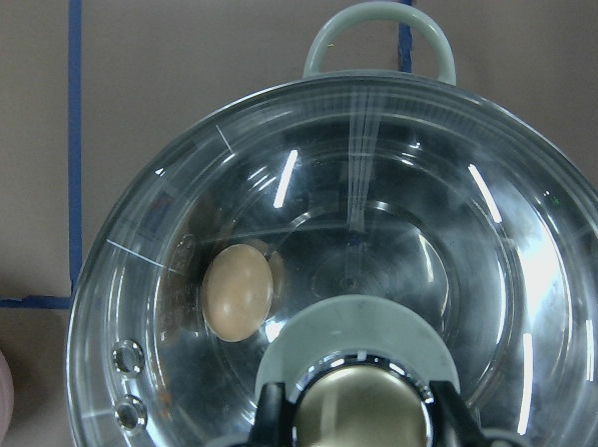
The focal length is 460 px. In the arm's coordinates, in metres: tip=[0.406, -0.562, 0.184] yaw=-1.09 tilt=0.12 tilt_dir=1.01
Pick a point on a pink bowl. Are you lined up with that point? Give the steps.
Pink bowl: at (6, 394)
Going straight down, the gripper lands at: (356, 410)
Error right in the picture ≈ -0.240 m
Error up in the picture ≈ -0.043 m (as if seen from straight overhead; perspective puts the point's pixel above the landing spot)
Picture right, in the arm's axes = (cos(yaw), sin(yaw)) = (cos(-1.09), sin(-1.09)) = (0.462, -0.887)
Picture up, in the arm's axes = (-sin(yaw), cos(yaw)) = (0.887, 0.462)
Move = error right · picture right + error up · picture up = -0.240 · (0.462, -0.887) + (-0.043) · (0.887, 0.462) = (-0.149, 0.193) m
New position = tip + move = (0.406, -0.562) + (-0.149, 0.193) = (0.257, -0.369) m
Length of the move = √((-0.149)² + 0.193²) = 0.244 m
Lined up (within 0.02 m)? 0.244 ≥ 0.02, so no
